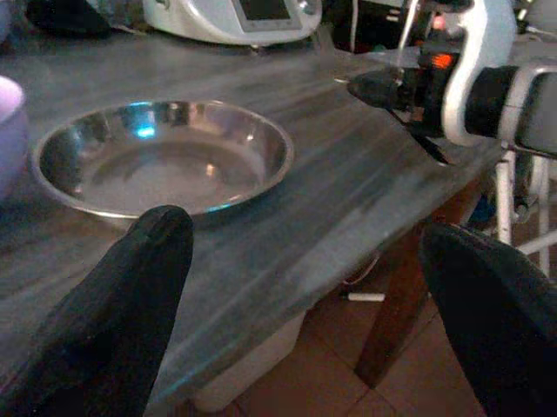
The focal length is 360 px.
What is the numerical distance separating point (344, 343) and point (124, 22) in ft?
2.874

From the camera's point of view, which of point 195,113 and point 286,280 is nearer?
point 286,280

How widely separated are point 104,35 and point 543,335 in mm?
619

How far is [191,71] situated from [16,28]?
0.298 m

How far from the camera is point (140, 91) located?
0.358 metres

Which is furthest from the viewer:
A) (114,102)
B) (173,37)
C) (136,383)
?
(173,37)

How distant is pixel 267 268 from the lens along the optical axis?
180 millimetres

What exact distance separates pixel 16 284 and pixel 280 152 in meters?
0.168

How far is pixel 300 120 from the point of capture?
1.082 ft

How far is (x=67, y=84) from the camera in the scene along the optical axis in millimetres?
358

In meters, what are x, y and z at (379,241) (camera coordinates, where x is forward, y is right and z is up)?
(0.207, 0.057, -0.019)

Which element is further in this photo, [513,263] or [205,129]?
[205,129]

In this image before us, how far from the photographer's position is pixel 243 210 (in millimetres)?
214

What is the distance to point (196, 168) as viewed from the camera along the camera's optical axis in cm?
25.3

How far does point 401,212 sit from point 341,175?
5.2cm

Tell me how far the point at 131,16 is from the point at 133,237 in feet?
2.082

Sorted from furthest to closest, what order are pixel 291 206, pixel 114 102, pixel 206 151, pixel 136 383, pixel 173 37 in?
pixel 173 37
pixel 114 102
pixel 206 151
pixel 291 206
pixel 136 383

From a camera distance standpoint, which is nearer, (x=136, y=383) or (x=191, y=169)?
(x=136, y=383)

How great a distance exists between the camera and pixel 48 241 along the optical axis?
0.178 meters

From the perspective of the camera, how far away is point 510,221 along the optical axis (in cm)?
78.7

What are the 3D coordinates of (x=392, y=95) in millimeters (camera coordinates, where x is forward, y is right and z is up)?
(273, 86, 89)

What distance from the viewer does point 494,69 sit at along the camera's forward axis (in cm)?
21.8

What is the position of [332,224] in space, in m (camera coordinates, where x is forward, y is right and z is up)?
(0.213, 0.030, -0.009)
